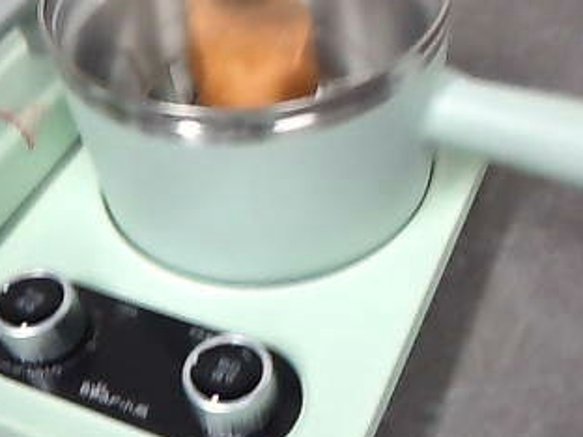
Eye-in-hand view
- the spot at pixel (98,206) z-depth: 15.2 in
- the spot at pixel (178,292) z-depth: 13.8 in
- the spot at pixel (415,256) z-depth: 13.9 in
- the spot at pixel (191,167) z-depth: 11.8 in
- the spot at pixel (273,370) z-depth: 11.9 in
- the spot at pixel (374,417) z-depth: 12.0 in
